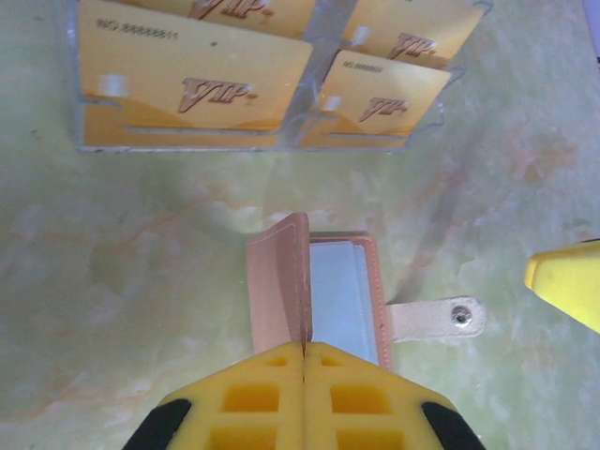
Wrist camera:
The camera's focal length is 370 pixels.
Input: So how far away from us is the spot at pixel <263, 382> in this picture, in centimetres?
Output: 7.1 cm.
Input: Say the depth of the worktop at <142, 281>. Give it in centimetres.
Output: 14.7 cm.
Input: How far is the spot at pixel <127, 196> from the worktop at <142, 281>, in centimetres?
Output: 3.5 cm.
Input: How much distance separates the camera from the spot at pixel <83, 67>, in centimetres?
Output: 12.0 cm.
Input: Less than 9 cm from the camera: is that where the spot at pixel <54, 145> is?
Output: No.
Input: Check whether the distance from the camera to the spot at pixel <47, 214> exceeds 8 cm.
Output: Yes.
